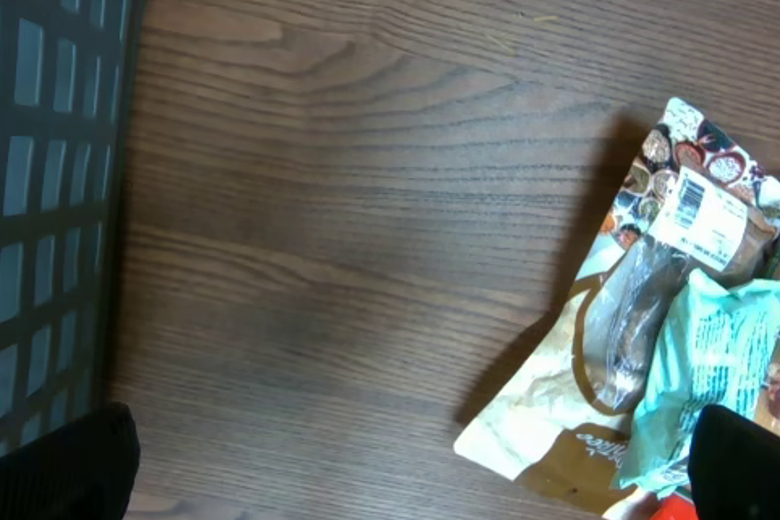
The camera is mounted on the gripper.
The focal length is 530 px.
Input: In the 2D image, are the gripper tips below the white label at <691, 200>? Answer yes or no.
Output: yes
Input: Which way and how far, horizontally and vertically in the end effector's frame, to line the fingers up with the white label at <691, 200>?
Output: right 14.6 cm and down 2.3 cm
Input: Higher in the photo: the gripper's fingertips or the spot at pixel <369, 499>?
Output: the gripper's fingertips
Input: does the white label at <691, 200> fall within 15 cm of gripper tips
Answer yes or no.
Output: no
